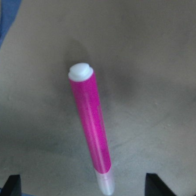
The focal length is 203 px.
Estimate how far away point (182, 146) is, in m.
0.169
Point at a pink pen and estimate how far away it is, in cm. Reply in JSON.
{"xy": [92, 127], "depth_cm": 14.5}
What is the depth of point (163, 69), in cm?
12.8
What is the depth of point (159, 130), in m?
0.158
